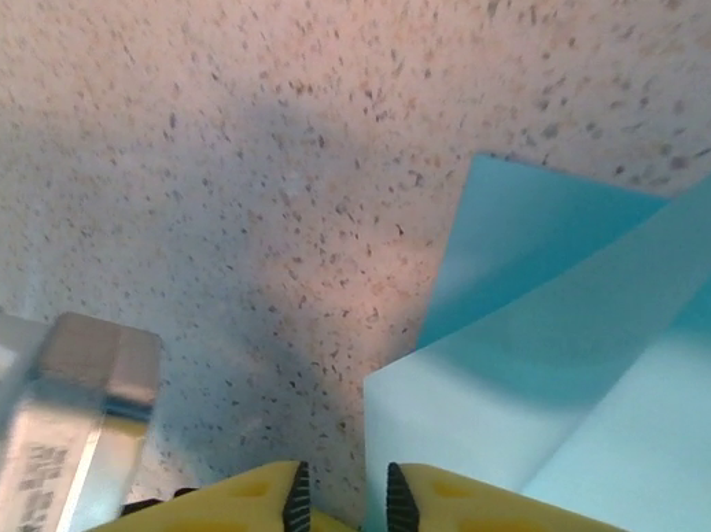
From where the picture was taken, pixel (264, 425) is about 19.2 centimetres away.
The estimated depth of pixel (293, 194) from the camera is 17.8 centimetres.
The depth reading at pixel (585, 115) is 13.0 centimetres.
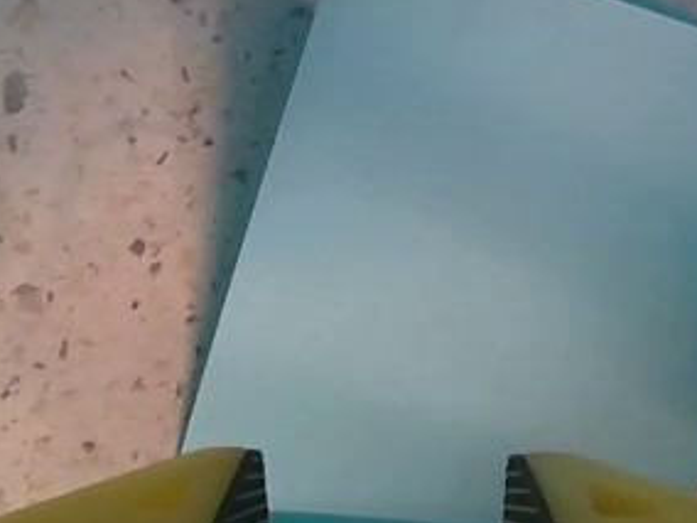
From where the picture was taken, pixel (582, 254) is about 15.6 centimetres away.
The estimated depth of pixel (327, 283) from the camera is 15.2 centimetres.
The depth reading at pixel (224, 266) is 15.4 centimetres.
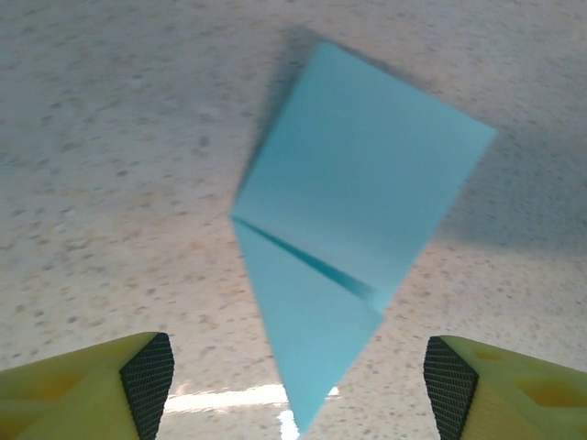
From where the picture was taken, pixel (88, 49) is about 15.7 centimetres away.
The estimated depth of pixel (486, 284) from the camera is 25.7 centimetres.
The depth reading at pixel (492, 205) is 25.7 centimetres.
